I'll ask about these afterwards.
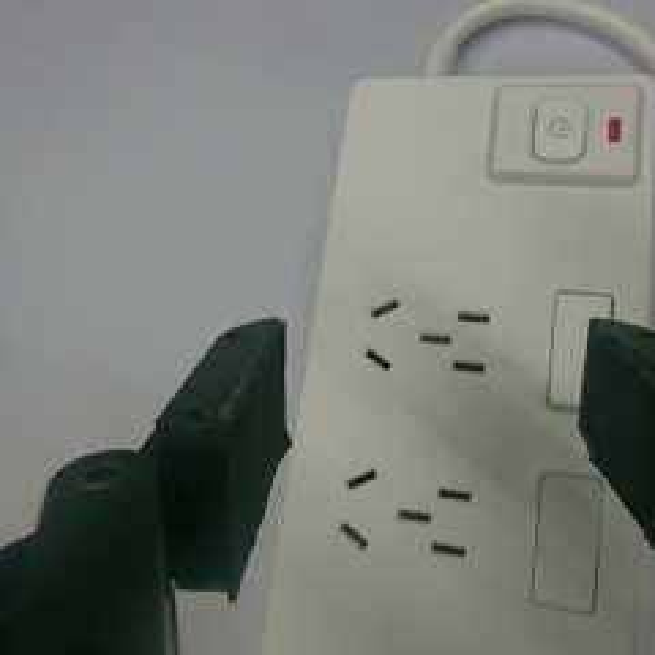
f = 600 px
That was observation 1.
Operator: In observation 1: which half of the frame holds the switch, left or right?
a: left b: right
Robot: b
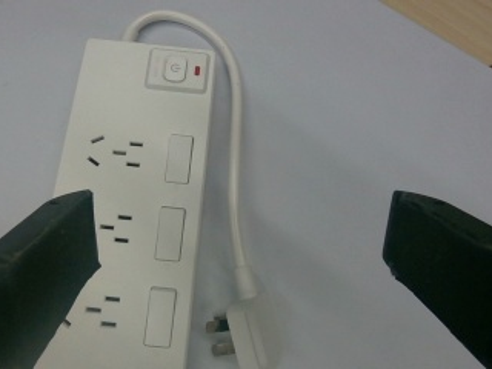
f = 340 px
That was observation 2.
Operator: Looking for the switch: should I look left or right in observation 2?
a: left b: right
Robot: a
